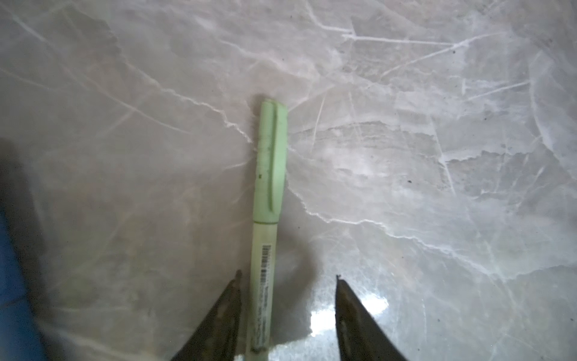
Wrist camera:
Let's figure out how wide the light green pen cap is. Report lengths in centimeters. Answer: 1.6 cm
